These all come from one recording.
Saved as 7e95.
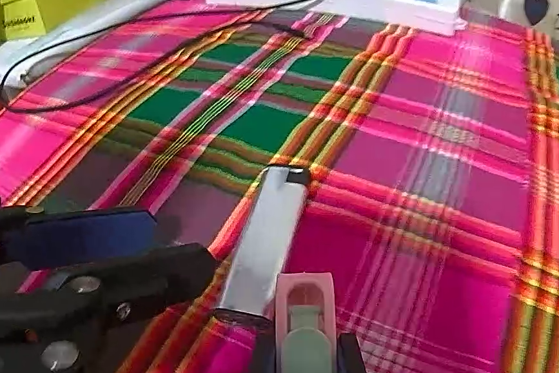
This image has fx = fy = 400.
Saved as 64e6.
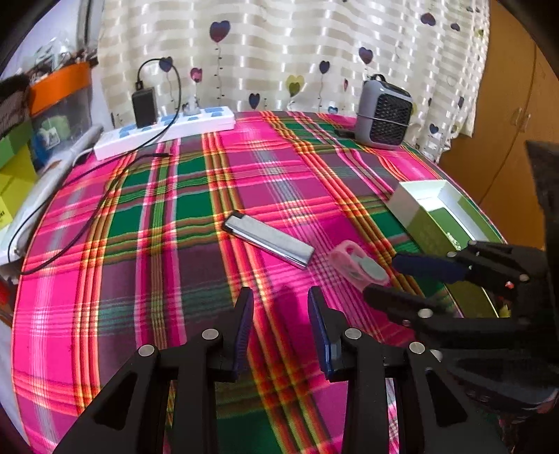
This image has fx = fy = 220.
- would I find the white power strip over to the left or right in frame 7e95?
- right
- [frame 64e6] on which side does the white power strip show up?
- left
